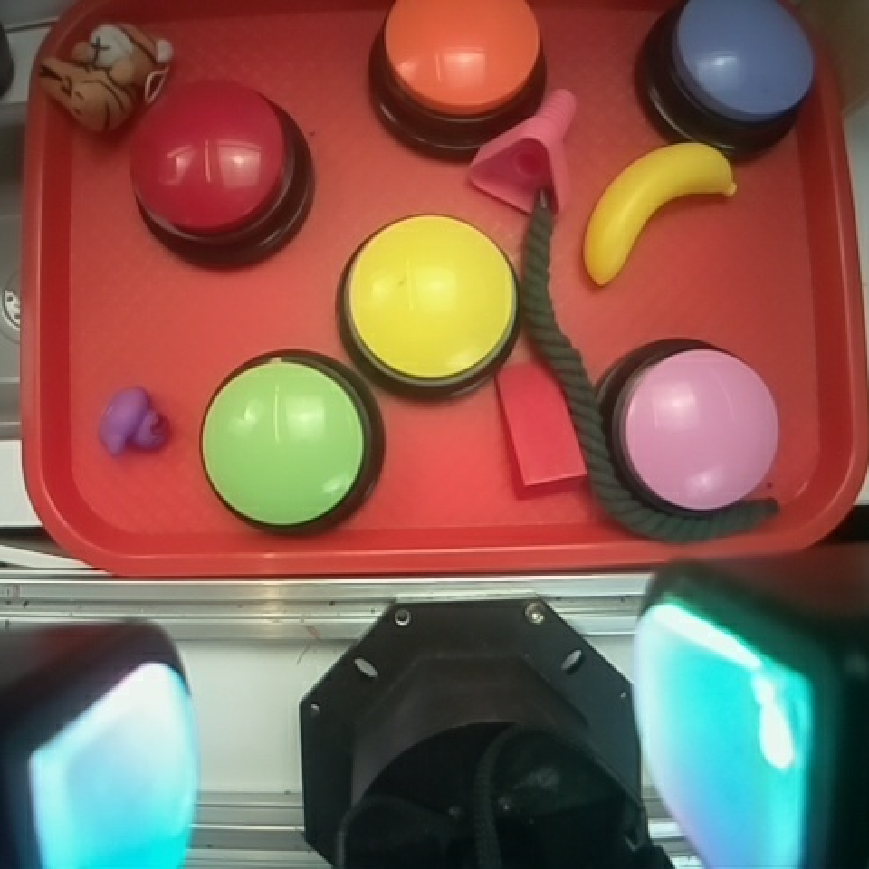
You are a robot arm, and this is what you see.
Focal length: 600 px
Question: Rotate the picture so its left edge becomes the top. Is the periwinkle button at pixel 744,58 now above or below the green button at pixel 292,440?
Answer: below

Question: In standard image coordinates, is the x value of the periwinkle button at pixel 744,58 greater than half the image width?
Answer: yes

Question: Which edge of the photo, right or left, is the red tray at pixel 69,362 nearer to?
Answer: left

